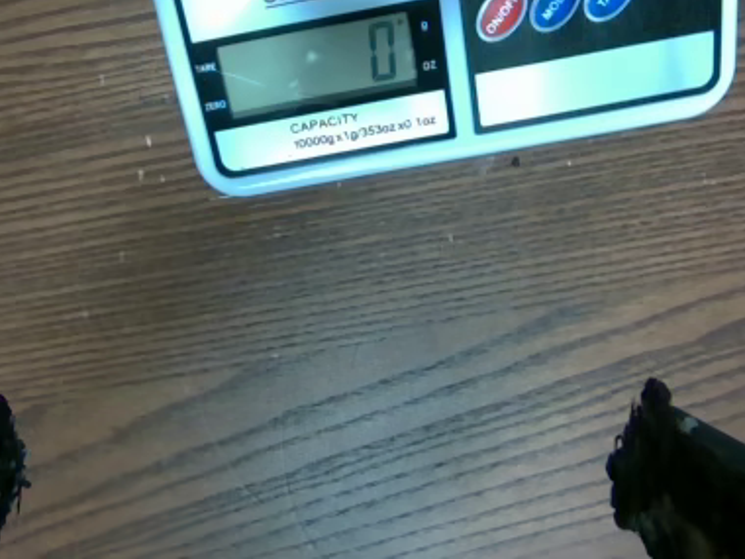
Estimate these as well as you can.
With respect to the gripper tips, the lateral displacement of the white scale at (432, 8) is 2.7 centimeters right.
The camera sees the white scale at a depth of 16.8 centimeters.
